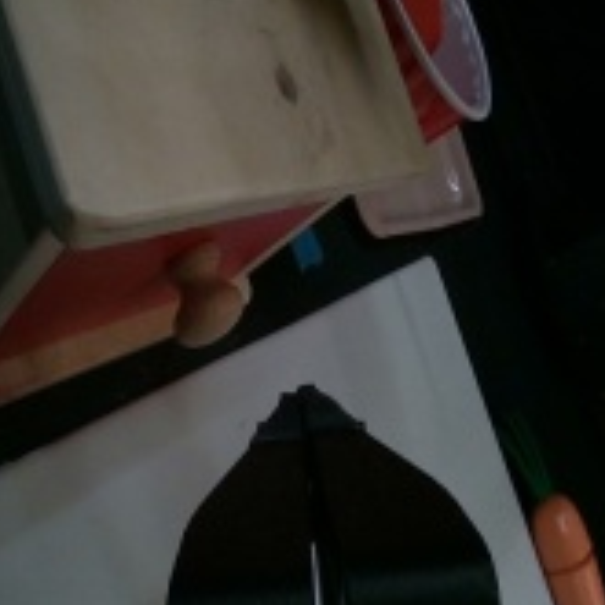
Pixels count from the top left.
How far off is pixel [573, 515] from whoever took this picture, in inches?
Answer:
about 16.2in
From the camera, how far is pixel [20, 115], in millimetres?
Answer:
about 96mm
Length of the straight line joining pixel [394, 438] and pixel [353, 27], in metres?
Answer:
about 0.179m
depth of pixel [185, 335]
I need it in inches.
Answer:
about 6.6in
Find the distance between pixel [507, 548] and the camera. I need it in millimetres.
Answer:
about 377mm
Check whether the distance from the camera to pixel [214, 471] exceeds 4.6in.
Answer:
yes
